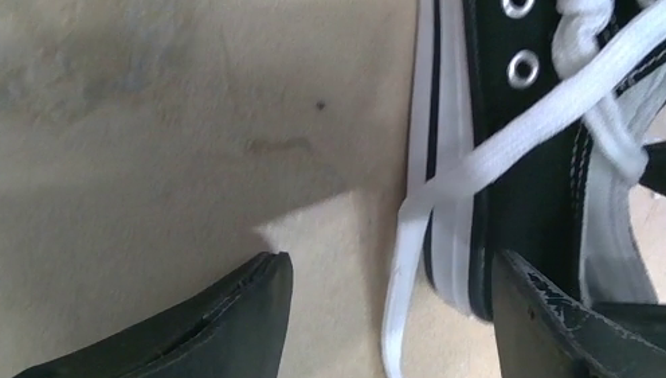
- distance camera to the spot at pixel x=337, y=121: 154 mm.
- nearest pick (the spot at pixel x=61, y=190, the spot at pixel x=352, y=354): The spot at pixel x=61, y=190.
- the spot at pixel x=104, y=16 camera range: 117 mm.
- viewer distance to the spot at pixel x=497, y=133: 132 mm.
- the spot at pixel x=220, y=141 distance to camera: 138 mm.
